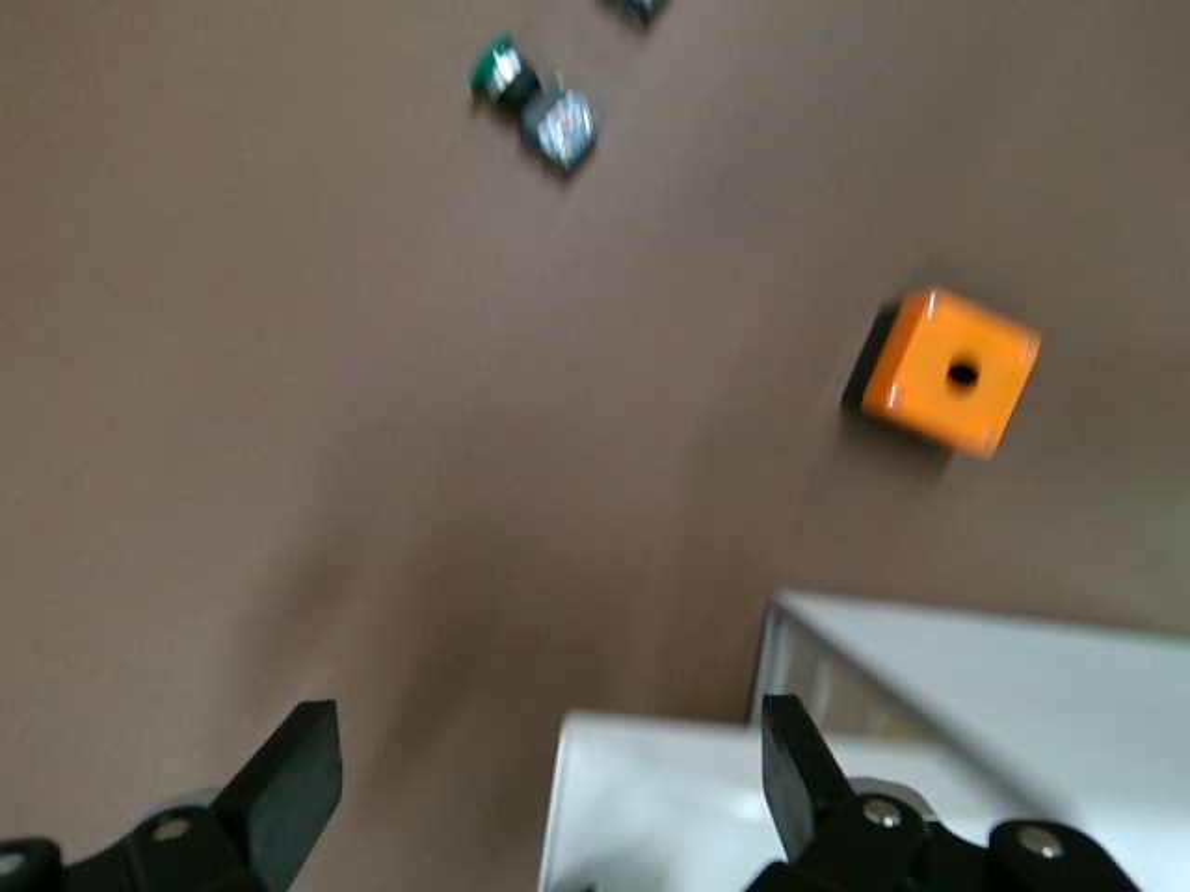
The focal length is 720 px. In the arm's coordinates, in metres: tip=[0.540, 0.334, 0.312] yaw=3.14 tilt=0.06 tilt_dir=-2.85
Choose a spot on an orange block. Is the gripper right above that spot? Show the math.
Orange block: pixel (949, 368)
Going straight down, the gripper lands at: (552, 492)
Gap right in the picture ≈ 0.241 m
Gap up in the picture ≈ 0.077 m
Picture right, in the arm's axes = (cos(yaw), sin(yaw)) = (cos(3.14), sin(3.14)) = (-1.000, 0.002)
Picture up, in the arm's axes = (-sin(yaw), cos(yaw)) = (-0.002, -1.000)
Move = gap right * picture right + gap up * picture up = 0.241 * (-1.000, 0.002) + 0.077 * (-0.002, -1.000) = (-0.241, -0.077) m
Target = tip + move = (0.540, 0.334) + (-0.241, -0.077) = (0.299, 0.257) m
Distance to move = sqrt((-0.241)^2 + (-0.077)^2) = 0.253 m
Lined up (within 0.02 m)? 0.253 >= 0.02, so no
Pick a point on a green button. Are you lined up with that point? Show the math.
Green button: pixel (501, 71)
Going straight down, the gripper lands at: (552, 492)
Gap right in the picture ≈ -0.024 m
Gap up in the picture ≈ 0.254 m
Picture right, in the arm's axes = (cos(yaw), sin(yaw)) = (cos(3.14), sin(3.14)) = (-1.000, 0.002)
Picture up, in the arm's axes = (-sin(yaw), cos(yaw)) = (-0.002, -1.000)
Move = gap right * picture right + gap up * picture up = -0.024 * (-1.000, 0.002) + 0.254 * (-0.002, -1.000) = (0.023, -0.254) m
Target = tip + move = (0.540, 0.334) + (0.023, -0.254) = (0.563, 0.080) m
Distance to move = sqrt(0.023^2 + (-0.254)^2) = 0.255 m
Lined up (within 0.02 m)? 0.255 >= 0.02, so no
